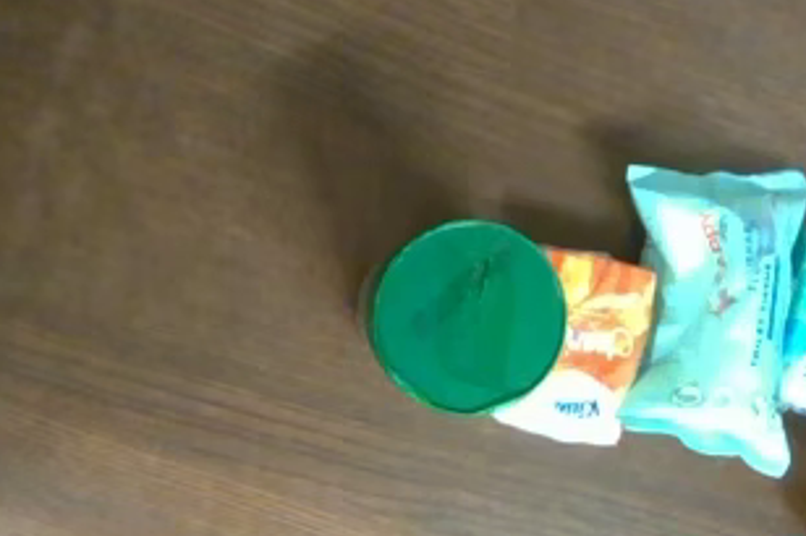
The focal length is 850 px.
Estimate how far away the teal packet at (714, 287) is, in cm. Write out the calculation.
Real size ≈ 11.6 cm
Opposite edges: (709, 453), (718, 174)
Apparent size = √((718 − 709)² + (453 − 174)²) = 279 px
Distance = focal length × real size / apparent size = 850 × 11.6 / 279 = 35.3 cm
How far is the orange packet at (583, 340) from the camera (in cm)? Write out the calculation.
Real size ≈ 7.8 cm
Opposite edges: (554, 439), (609, 256)
Apparent size = √((609 − 554)² + (439 − 256)²) = 191 px
Distance = focal length × real size / apparent size = 850 × 7.8 / 191 = 34.7 cm
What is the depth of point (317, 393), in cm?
36.9
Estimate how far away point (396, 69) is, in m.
0.369
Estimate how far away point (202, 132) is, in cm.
36.7
